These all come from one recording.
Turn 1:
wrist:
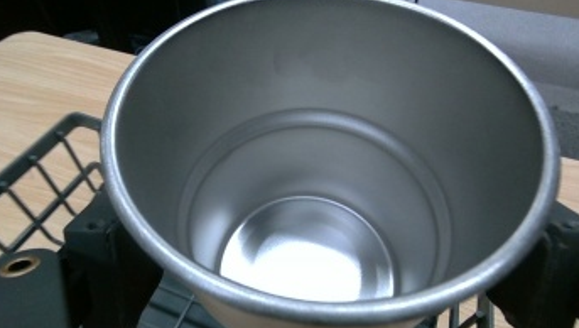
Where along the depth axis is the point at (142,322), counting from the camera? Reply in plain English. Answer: Estimated at 0.21 meters.
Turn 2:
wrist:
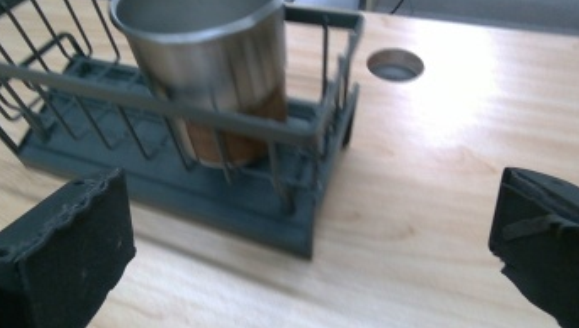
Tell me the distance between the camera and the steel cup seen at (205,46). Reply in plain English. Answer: Roughly 0.14 meters from the viewpoint.
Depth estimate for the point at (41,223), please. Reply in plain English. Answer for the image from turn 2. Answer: 0.06 meters or so.
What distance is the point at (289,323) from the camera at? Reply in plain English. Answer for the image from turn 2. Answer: Maybe 0.19 meters.
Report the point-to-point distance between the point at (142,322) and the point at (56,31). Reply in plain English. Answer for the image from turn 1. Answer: They're about 1.34 meters apart.
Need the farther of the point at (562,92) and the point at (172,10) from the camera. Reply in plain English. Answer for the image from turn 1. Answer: I think the point at (562,92).
